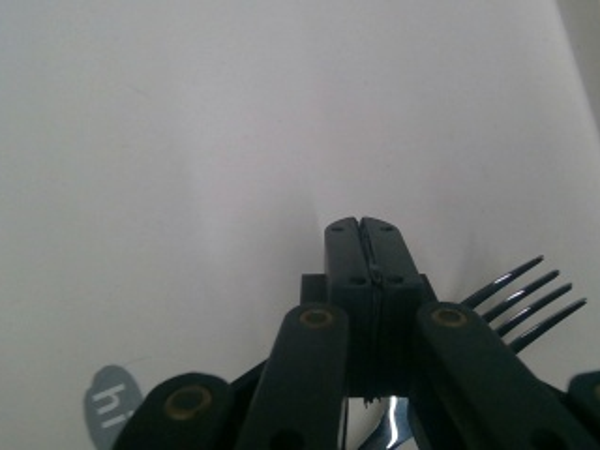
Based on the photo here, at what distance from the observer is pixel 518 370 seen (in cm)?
5.5

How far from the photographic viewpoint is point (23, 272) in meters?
0.136

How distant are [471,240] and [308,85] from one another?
7.5 centimetres

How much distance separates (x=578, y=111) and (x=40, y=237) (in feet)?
0.602

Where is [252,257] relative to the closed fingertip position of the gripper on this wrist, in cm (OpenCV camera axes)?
(-3.1, 0.4, 2.1)

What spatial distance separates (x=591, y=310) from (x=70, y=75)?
189mm

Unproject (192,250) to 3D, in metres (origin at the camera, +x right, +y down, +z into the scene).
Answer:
(-0.035, 0.008, 0.134)

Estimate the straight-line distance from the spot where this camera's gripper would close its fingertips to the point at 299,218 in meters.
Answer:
0.028

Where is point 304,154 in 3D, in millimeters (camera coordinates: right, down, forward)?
(2, -23, 135)

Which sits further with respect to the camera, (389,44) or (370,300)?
(389,44)

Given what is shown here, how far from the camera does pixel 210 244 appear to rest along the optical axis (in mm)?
134

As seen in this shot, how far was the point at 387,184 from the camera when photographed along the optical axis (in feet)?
0.437

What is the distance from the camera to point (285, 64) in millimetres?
139

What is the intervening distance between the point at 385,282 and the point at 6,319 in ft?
0.411

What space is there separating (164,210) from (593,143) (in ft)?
0.474

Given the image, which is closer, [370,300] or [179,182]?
[370,300]

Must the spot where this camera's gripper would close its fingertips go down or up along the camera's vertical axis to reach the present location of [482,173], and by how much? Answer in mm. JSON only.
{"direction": "up", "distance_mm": 24}

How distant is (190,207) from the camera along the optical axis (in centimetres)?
13.6

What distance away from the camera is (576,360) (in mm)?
125

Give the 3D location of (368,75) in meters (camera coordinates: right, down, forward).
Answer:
(0.023, -0.051, 0.137)

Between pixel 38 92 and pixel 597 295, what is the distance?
197mm

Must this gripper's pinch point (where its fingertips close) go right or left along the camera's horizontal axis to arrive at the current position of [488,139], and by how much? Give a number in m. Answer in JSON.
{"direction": "right", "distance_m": 0.048}

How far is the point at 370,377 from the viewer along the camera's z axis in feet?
0.245

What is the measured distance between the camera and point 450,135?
134 mm
